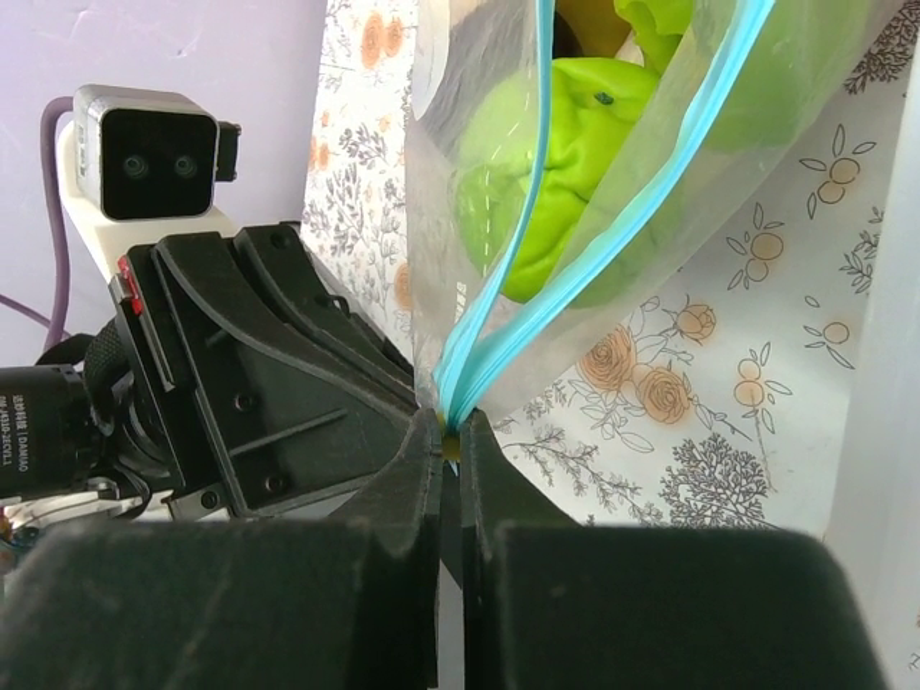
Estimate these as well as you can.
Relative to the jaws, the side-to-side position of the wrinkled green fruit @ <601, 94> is 4.1cm to the right.
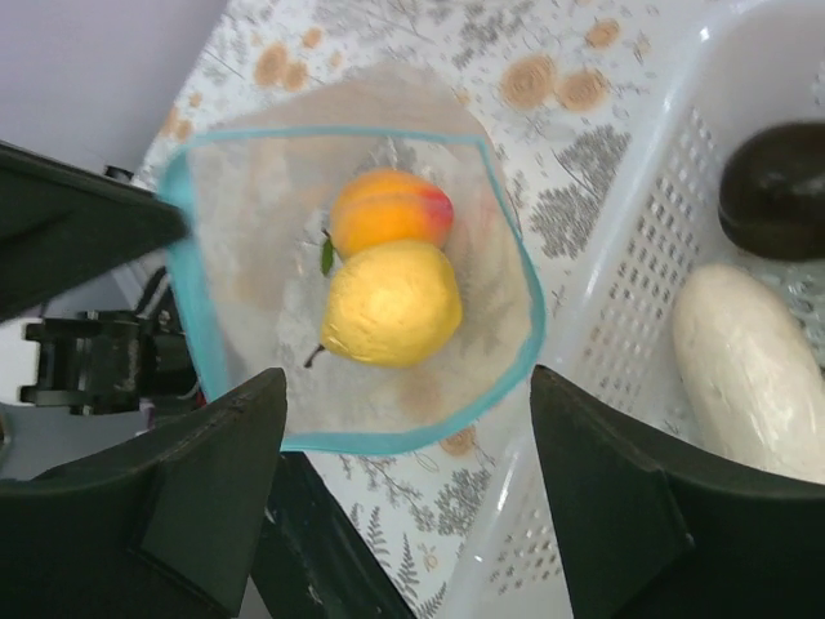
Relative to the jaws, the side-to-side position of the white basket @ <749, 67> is 14.4cm to the right.
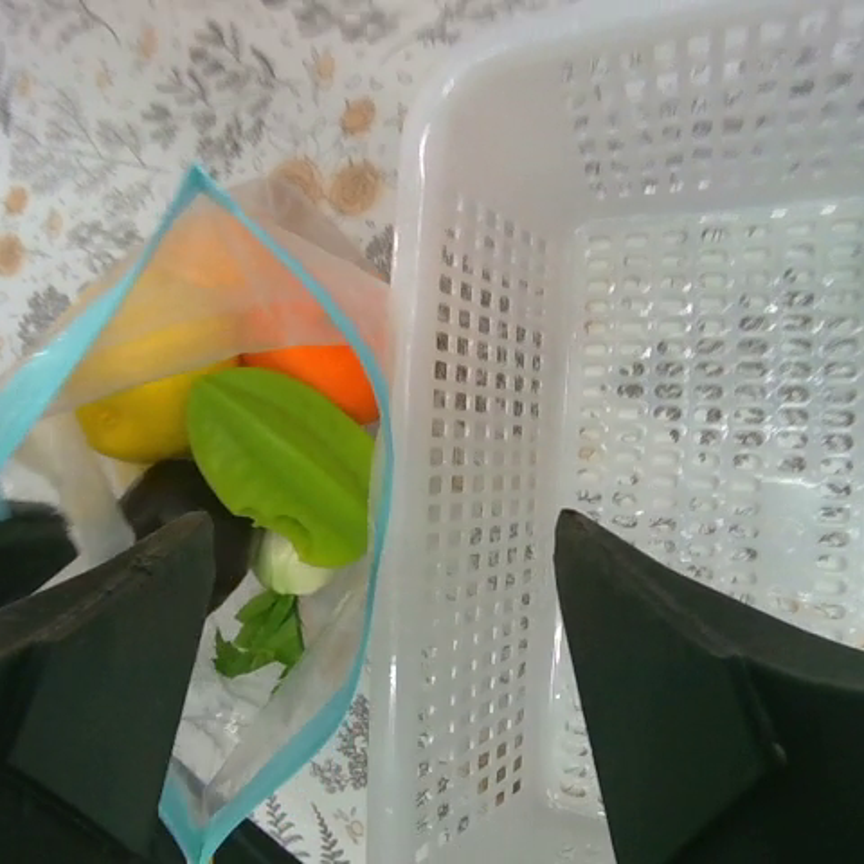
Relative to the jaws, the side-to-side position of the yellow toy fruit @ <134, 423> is 10.1cm to the left.
